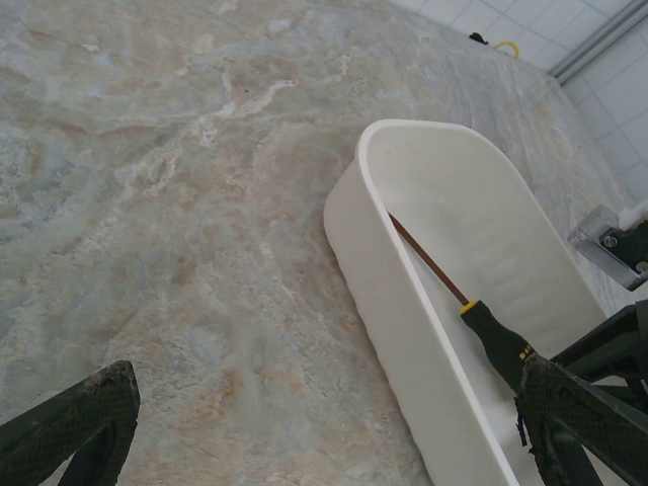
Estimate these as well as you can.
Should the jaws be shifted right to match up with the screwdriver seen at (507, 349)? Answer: Yes.
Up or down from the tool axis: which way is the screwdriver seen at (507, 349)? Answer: down
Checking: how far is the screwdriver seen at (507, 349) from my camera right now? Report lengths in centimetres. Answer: 25.5
